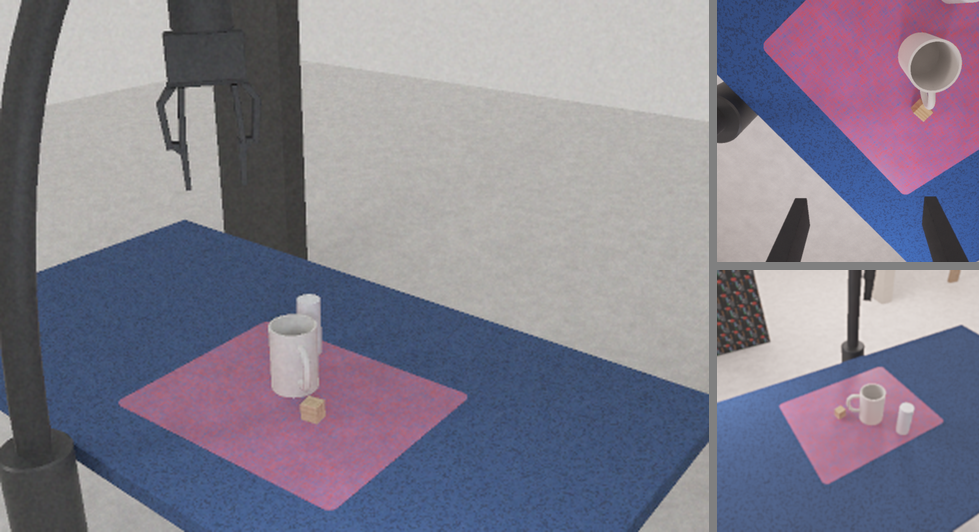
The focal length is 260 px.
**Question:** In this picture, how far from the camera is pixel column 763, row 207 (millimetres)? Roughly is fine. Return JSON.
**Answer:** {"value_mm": 1427}

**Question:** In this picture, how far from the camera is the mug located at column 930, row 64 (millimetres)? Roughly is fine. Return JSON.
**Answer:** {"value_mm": 401}

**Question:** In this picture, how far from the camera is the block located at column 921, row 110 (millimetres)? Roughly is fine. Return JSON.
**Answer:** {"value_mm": 412}

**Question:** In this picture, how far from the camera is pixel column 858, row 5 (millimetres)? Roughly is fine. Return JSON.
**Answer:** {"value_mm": 375}

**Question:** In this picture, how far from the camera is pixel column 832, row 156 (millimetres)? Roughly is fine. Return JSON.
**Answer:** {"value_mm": 487}

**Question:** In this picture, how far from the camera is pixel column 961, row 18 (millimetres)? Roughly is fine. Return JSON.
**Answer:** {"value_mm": 375}

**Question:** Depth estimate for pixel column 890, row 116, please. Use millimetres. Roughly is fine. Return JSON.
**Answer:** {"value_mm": 445}

